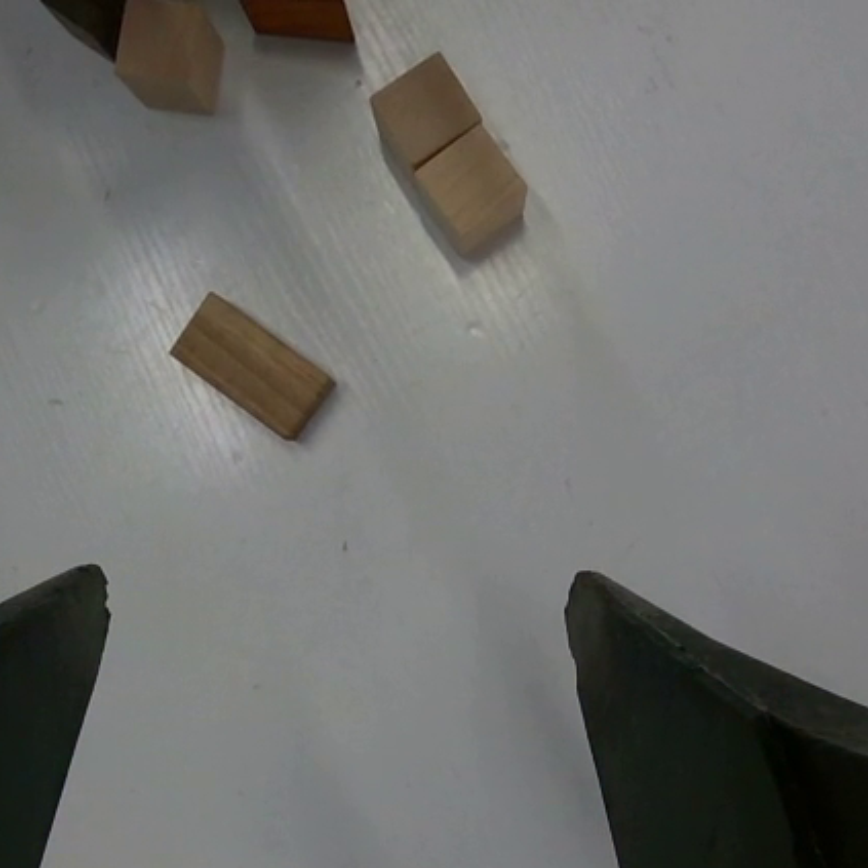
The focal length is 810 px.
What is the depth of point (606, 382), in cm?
30.7
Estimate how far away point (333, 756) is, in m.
0.325
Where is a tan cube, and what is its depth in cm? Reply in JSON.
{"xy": [171, 46], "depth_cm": 29.8}
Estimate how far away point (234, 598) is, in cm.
33.0
